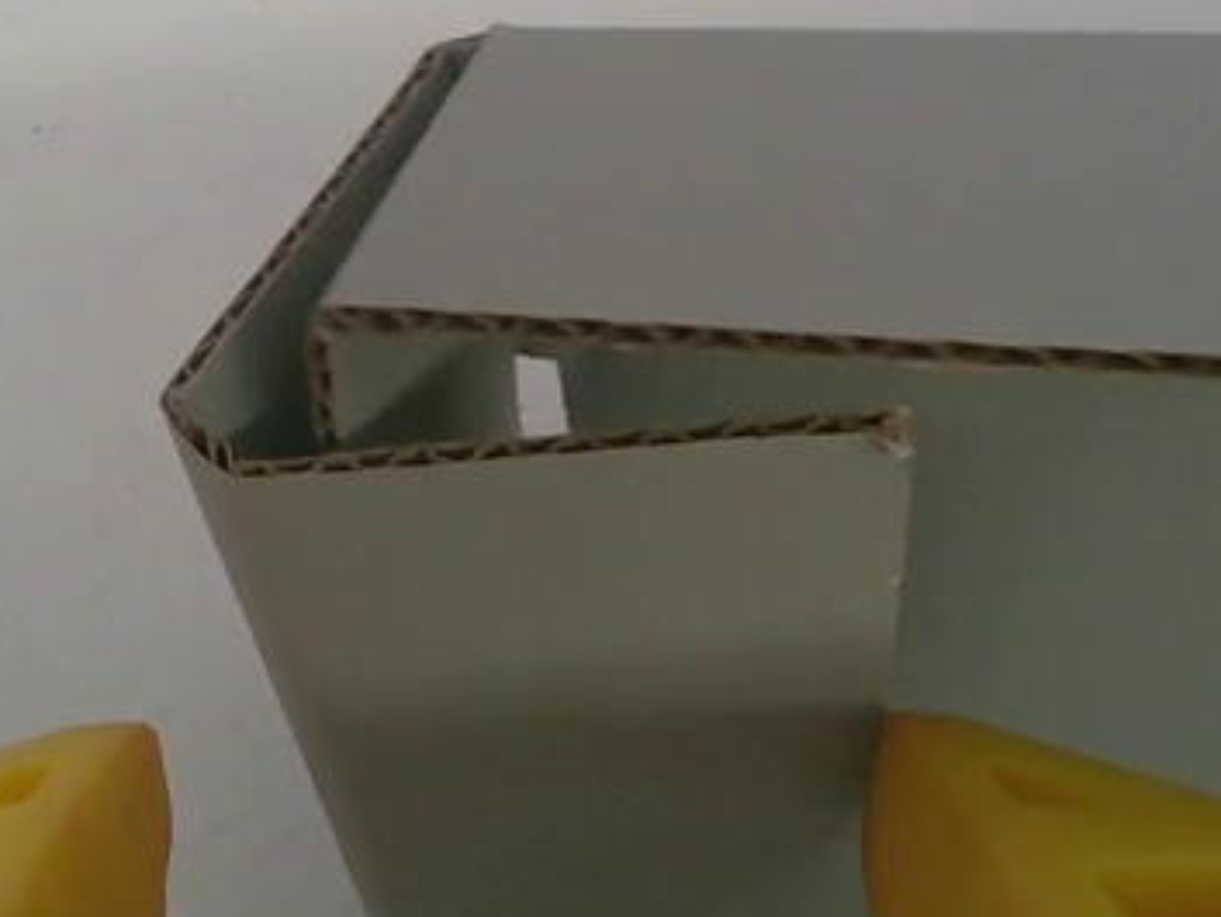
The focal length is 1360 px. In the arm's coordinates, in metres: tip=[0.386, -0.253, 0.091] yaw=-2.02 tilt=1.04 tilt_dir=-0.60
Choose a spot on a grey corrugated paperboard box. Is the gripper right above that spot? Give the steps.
Grey corrugated paperboard box: pixel (1191, 327)
Going straight down, the gripper lands at: (490, 793)
Error right in the image ~ 0.030 m
Error up in the image ~ 0.019 m
Image right, in the arm's axes = (cos(yaw), sin(yaw)) = (cos(-2.02), sin(-2.02)) = (-0.434, -0.901)
Image up, in the arm's axes = (-sin(yaw), cos(yaw)) = (0.901, -0.434)
Move = error right * image right + error up * image up = 0.030 * (-0.434, -0.901) + 0.019 * (0.901, -0.434) = (0.004, -0.035) m
New position = tip + move = (0.386, -0.253) + (0.004, -0.035) = (0.390, -0.288) m
Length of the move = sqrt(0.004**2 + (-0.035)**2) = 0.035 m
Lined up (within 0.02 m)? 0.035 >= 0.02, so no
